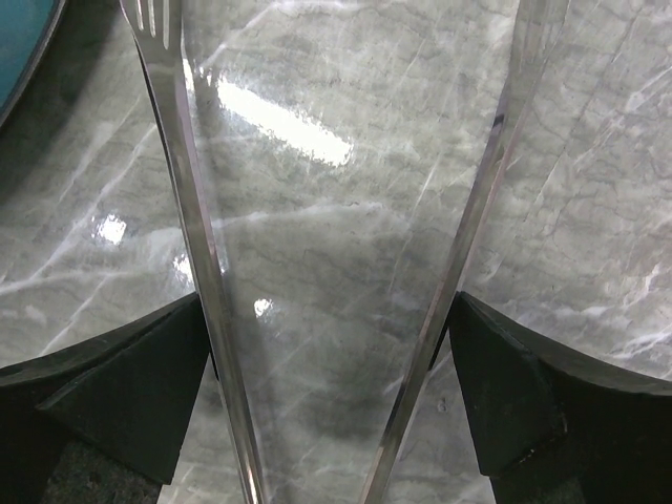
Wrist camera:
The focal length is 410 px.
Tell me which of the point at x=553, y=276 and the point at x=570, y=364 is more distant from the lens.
the point at x=553, y=276

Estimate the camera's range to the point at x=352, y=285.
approx. 15.1 cm

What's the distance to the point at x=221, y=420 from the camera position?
approx. 15.8 cm

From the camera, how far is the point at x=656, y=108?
approx. 14.2 cm

